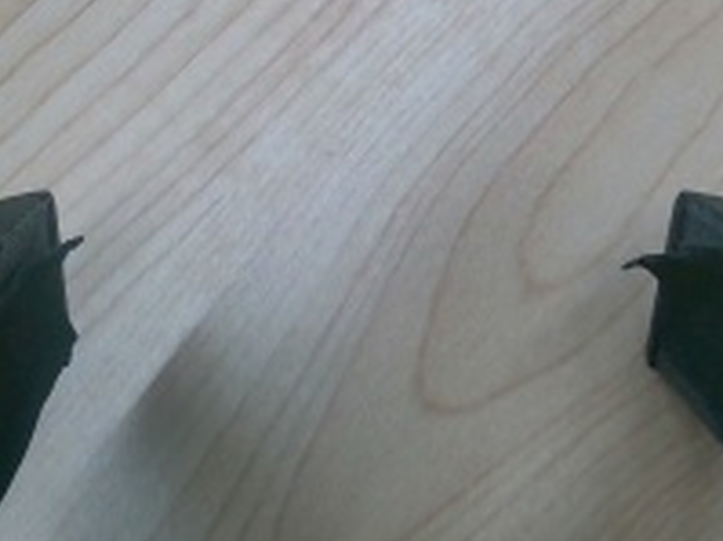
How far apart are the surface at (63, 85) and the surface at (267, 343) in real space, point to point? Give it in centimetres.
6.1
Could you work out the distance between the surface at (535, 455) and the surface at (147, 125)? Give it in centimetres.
8.1
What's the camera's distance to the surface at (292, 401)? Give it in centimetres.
11.4
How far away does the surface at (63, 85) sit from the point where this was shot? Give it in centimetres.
13.6
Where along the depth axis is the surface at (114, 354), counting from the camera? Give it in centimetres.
11.9
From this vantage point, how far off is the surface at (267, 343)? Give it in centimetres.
11.7
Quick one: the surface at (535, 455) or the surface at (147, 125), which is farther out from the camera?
surface at (147, 125)
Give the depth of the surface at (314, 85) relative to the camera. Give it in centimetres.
13.0
